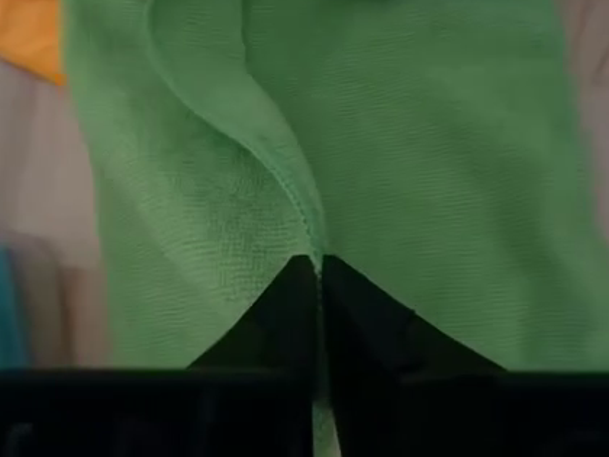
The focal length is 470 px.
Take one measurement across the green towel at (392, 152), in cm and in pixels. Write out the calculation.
True span ≈ 19.8 cm
Endpoints: (90, 152), (582, 152)
Span in pixels = 582 − 90 = 492 px
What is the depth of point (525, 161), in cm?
19.6
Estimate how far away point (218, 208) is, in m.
0.146
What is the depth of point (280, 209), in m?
0.137
